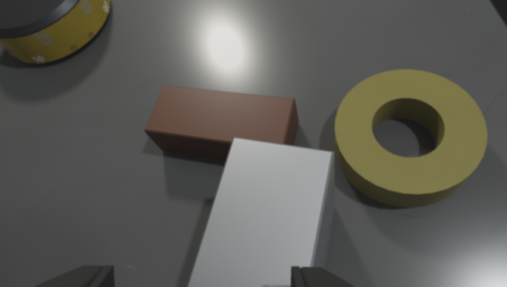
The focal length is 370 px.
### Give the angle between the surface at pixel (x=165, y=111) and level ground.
~0 deg

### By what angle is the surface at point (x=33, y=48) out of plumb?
~0 deg

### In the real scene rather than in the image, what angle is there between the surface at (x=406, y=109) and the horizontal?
~90 deg

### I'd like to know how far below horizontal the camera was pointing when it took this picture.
~61 deg

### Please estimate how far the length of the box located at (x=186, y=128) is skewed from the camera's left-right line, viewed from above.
~14 deg

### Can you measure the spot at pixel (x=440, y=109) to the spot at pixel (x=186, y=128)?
~12.3 centimetres

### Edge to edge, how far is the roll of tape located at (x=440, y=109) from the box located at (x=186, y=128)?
~2.1 centimetres

